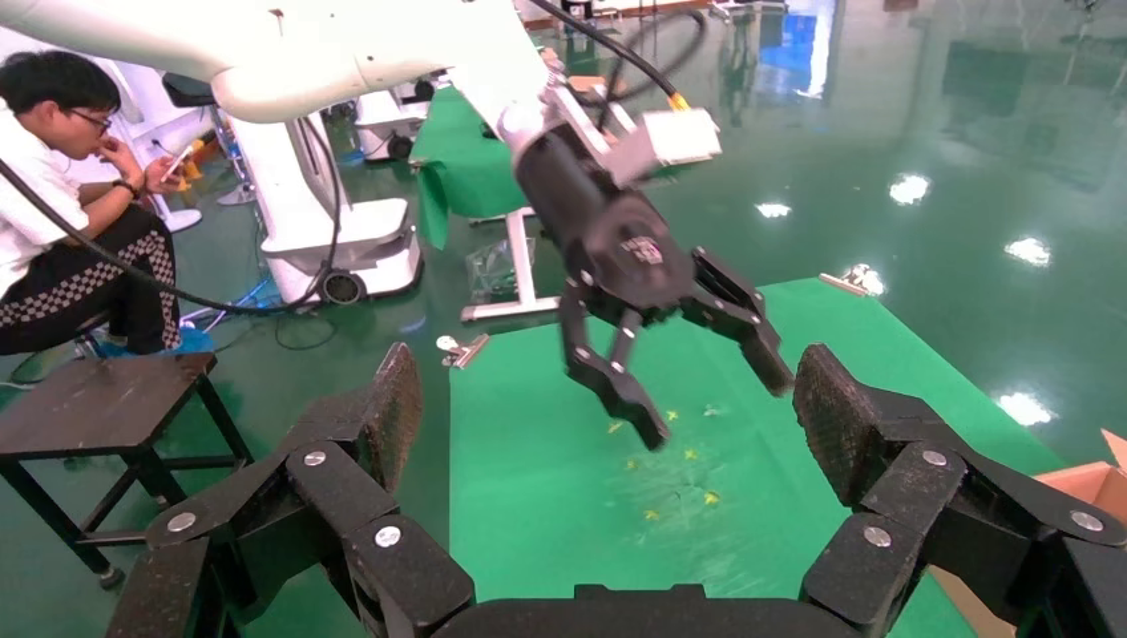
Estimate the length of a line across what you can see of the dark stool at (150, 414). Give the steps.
Actual size ≈ 51.9 cm
Edges: (40, 514), (214, 357)
Size in pixels = √((214 − 40)² + (514 − 357)²) = 234 px
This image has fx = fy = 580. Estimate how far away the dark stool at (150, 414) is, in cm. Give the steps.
Distance from the camera = focal length × actual size ÷ size in pixels = 580 × 51.9 ÷ 234 = 128.6 cm
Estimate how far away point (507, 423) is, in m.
0.663
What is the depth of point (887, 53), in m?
4.071
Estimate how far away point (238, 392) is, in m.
2.027
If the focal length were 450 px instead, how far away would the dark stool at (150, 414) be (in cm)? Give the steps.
Distance from the camera = focal length × actual size ÷ size in pixels = 450 × 51.9 ÷ 234 = 99.8 cm
